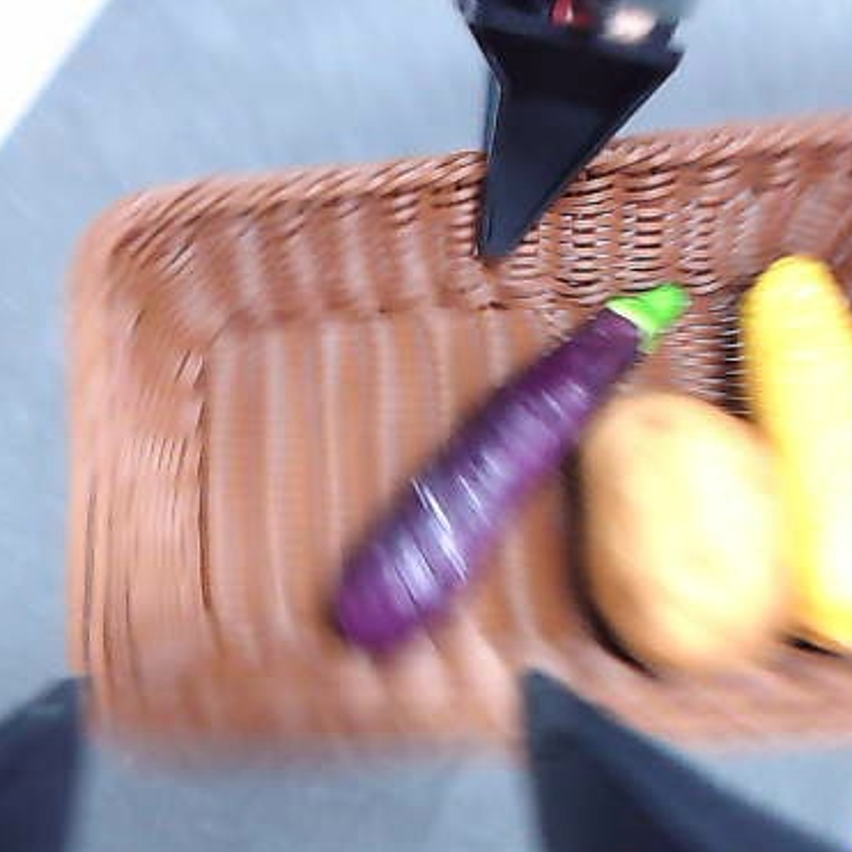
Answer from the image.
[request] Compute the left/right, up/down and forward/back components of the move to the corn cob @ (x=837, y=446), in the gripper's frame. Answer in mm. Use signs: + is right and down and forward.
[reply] (+181, +37, +223)
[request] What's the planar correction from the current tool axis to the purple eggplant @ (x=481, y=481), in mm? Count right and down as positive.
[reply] (+64, +54)
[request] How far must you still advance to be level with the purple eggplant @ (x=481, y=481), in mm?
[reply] 236
